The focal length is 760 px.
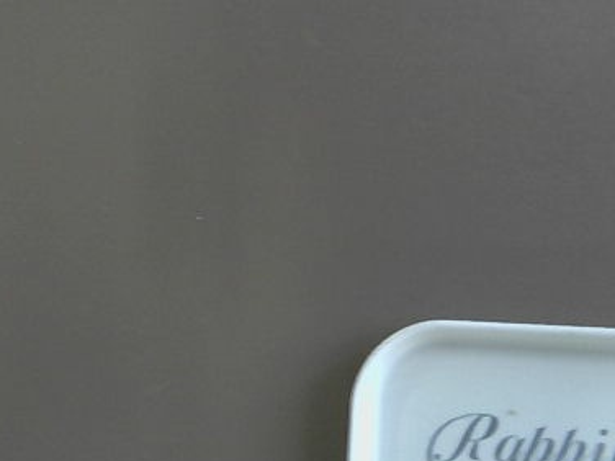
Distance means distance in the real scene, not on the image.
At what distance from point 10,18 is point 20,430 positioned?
7.33 inches

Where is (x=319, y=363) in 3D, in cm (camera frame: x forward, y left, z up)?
(30.7, -0.5, -5.4)

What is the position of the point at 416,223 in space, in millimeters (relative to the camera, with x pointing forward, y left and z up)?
(302, -44, 3)

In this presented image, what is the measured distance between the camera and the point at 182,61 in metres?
0.33

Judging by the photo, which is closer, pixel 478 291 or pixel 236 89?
pixel 478 291

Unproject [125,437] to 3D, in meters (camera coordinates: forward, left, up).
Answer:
(0.325, 0.077, -0.088)

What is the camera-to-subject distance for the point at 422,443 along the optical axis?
0.29 meters

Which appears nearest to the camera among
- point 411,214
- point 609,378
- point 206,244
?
point 609,378

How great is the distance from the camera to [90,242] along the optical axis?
0.34 m

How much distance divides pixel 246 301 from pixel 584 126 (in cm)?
15.3

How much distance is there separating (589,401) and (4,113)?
0.921 feet

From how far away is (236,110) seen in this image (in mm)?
326

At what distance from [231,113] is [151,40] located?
0.05 m

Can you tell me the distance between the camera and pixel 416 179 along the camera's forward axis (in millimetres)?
304

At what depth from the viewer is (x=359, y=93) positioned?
12.33 inches

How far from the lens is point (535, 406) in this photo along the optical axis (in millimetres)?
282

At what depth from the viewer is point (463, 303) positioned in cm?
29.5

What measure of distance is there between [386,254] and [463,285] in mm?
33

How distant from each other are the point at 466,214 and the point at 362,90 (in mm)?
67

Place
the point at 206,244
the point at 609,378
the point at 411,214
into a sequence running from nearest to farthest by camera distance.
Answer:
the point at 609,378 → the point at 411,214 → the point at 206,244

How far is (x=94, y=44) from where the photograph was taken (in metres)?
0.35

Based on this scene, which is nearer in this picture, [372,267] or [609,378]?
[609,378]

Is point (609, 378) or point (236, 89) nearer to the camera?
point (609, 378)
